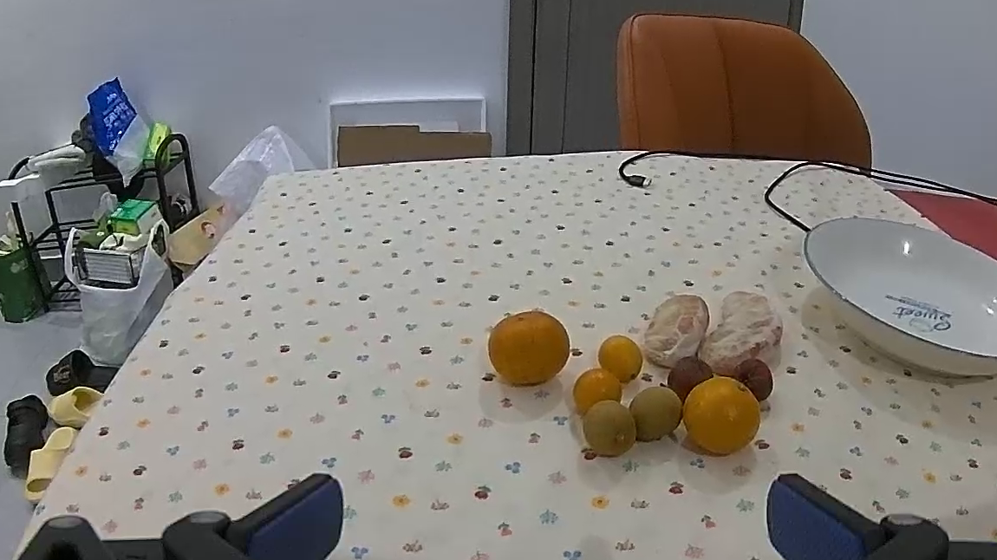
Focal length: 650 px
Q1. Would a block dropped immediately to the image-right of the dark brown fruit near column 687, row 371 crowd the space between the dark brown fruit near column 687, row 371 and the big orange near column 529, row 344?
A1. no

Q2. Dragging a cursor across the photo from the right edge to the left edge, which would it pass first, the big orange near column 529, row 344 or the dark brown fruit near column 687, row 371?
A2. the dark brown fruit

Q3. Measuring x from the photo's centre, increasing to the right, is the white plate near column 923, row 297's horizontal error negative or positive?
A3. positive

